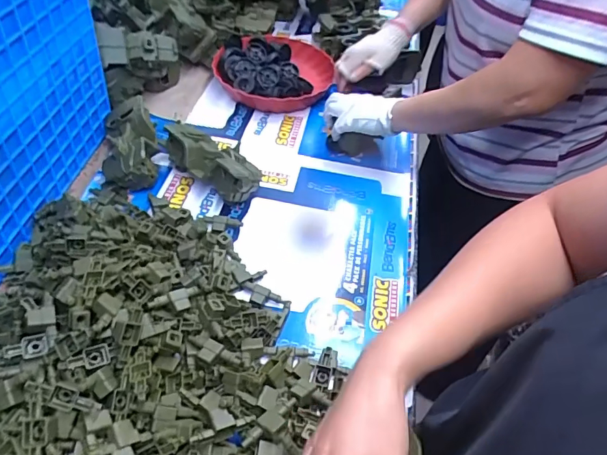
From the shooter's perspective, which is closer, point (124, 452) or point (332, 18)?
point (124, 452)

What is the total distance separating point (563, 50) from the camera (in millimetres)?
466

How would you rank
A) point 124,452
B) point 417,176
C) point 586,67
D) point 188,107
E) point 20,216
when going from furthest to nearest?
point 188,107 → point 417,176 → point 20,216 → point 586,67 → point 124,452

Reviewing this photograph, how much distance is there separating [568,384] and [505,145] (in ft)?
1.86

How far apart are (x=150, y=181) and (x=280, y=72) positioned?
1.231ft

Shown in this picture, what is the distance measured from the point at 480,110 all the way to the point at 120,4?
715 millimetres

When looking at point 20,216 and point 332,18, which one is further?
point 332,18

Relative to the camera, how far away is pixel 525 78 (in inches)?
19.67

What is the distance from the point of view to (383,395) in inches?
11.15

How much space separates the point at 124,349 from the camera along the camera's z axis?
0.45 m

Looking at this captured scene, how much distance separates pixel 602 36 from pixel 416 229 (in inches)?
13.64

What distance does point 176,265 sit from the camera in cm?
56.6

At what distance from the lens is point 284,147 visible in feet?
2.65

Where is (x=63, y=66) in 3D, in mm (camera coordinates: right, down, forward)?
(-327, -219, 606)

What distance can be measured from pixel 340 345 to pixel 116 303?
0.885 ft

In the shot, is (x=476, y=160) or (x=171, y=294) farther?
(x=476, y=160)

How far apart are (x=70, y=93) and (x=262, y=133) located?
32.6 cm

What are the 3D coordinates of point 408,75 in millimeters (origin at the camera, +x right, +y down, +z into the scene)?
(218, -317, 927)

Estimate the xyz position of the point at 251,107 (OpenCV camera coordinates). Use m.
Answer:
(-0.100, -0.233, 0.866)

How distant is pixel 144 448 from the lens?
0.42m

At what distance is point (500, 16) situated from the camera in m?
0.55

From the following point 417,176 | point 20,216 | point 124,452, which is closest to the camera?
point 124,452

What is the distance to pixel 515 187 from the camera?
70.1 cm
